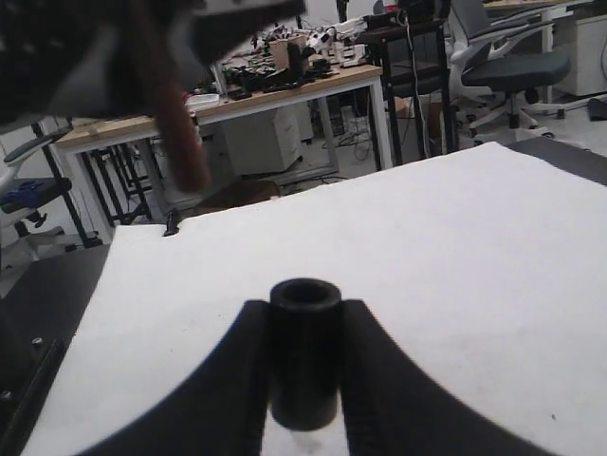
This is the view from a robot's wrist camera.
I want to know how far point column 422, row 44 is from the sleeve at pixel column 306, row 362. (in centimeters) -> roughly 223.8 centimeters
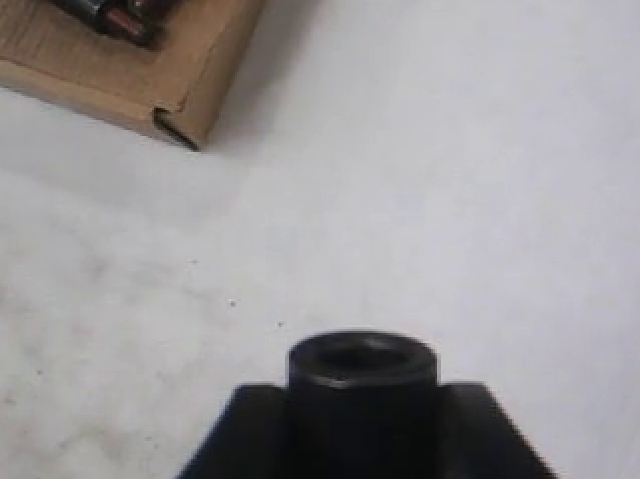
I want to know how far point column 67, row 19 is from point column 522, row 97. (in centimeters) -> roughly 17.3 centimeters
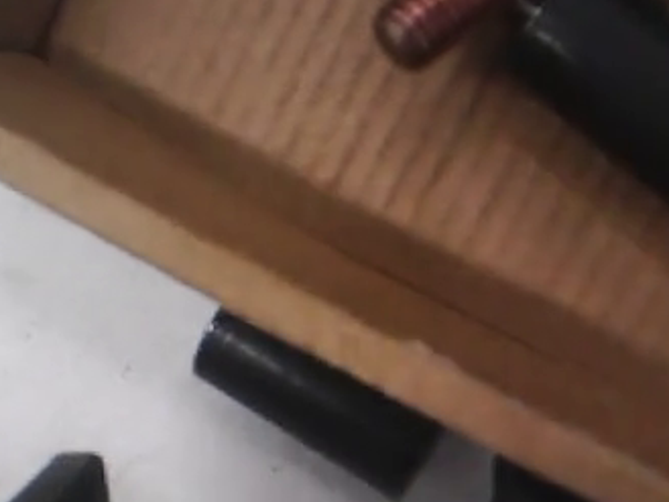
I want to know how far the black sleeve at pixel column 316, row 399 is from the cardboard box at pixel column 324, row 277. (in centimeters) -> roughly 2.0 centimeters
